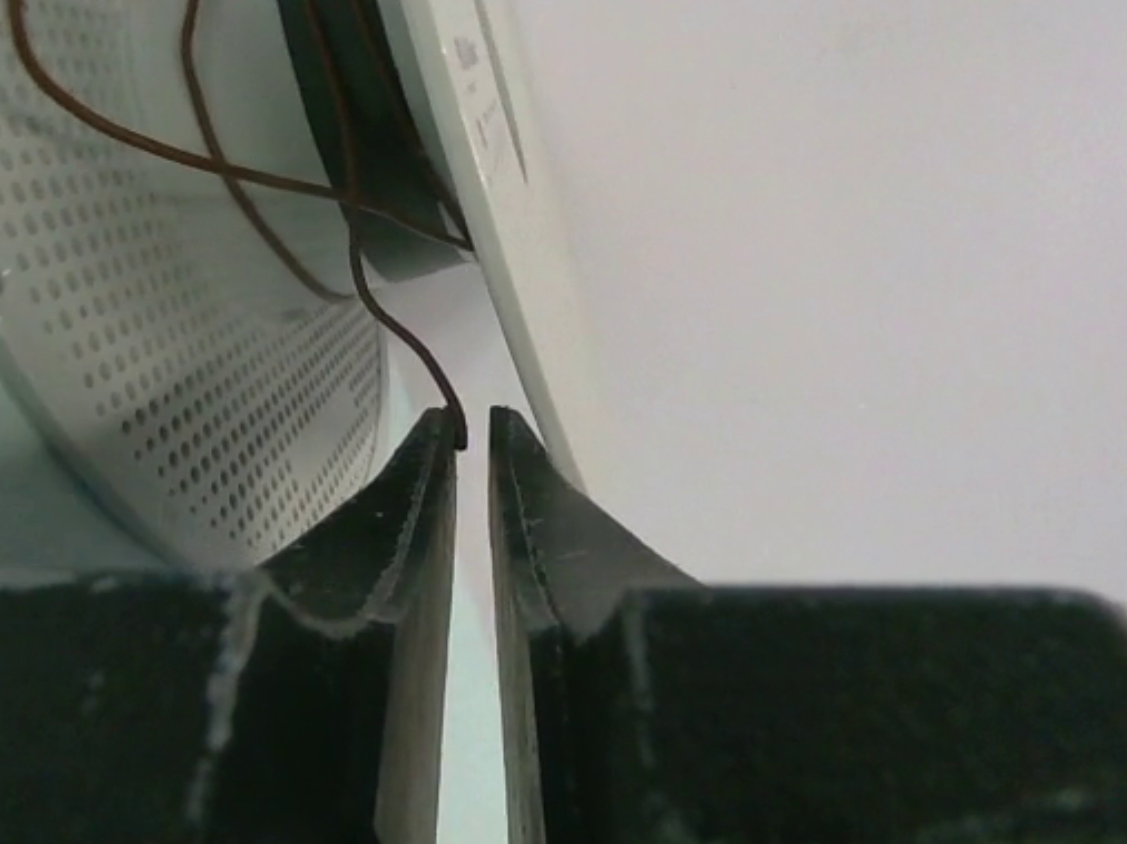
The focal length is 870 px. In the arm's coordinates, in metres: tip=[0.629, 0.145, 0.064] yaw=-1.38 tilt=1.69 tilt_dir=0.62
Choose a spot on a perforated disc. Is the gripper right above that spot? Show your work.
Perforated disc: pixel (210, 395)
Spot straight below the gripper: (190, 475)
Gap right in the image ≈ -0.005 m (as if seen from straight overhead; perspective puts the point's pixel right of the landing spot)
Gap up in the image ≈ 0.019 m
Image right, in the arm's axes = (cos(yaw), sin(yaw)) = (cos(-1.38), sin(-1.38)) = (0.190, -0.982)
Image up, in the arm's axes = (-sin(yaw), cos(yaw)) = (0.982, 0.190)
Move = gap right * image right + gap up * image up = -0.005 * (0.190, -0.982) + 0.019 * (0.982, 0.190) = (0.018, 0.009) m
Target = tip + move = (0.629, 0.145) + (0.018, 0.009) = (0.647, 0.154) m
Distance to move = sqrt(0.018^2 + 0.009^2) = 0.02012 m
Lined up (within 0.02 m)? 0.02012 >= 0.02, so no
